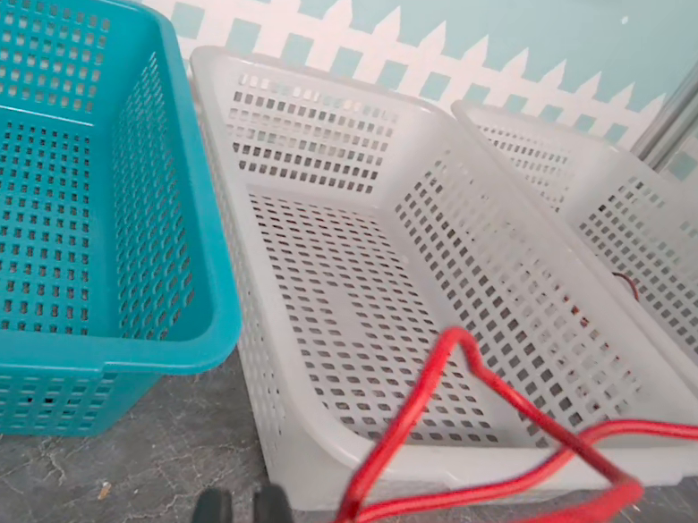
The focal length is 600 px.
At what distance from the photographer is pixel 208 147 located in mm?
367

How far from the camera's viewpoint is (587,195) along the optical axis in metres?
0.76

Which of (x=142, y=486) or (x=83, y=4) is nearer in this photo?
(x=142, y=486)

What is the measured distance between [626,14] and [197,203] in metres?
0.63

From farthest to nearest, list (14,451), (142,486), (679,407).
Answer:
(679,407)
(142,486)
(14,451)

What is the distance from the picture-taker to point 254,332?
0.33m

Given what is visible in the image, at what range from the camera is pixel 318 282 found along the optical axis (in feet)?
1.57

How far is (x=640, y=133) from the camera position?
0.89m

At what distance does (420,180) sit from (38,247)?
34.5 cm

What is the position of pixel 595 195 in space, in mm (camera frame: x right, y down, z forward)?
(273, -78, 758)

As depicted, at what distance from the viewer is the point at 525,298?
0.48 metres

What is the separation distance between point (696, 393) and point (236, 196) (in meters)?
0.30

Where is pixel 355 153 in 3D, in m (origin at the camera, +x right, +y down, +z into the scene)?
(0.002, -0.097, 0.565)

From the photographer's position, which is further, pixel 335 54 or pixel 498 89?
pixel 498 89

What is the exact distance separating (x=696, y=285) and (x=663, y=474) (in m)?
0.38

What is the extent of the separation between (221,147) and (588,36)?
54.5 centimetres

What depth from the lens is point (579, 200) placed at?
2.506 feet

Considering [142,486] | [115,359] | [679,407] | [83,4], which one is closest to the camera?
[115,359]

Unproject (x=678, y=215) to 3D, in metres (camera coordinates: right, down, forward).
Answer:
(0.328, -0.052, 0.695)

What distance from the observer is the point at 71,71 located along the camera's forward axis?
454mm

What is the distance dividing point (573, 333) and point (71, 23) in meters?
0.43

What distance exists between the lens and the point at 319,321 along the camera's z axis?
44.5 centimetres

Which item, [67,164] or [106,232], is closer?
[106,232]
